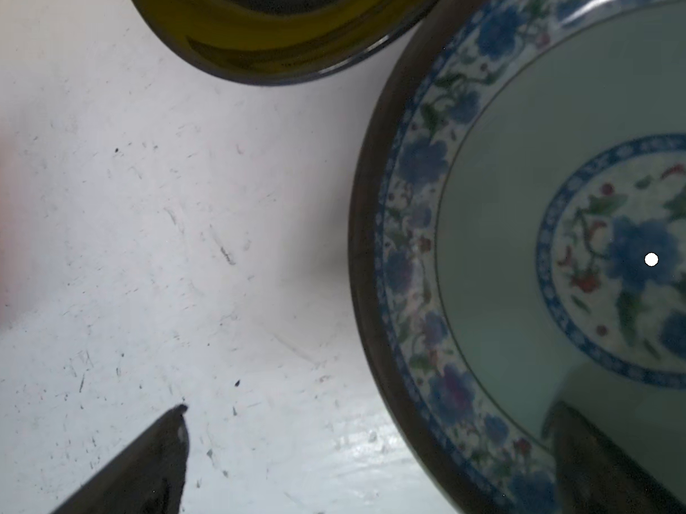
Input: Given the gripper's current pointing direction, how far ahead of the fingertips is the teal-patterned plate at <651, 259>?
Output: 10 mm.
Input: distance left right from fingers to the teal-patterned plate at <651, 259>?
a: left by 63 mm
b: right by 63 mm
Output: b
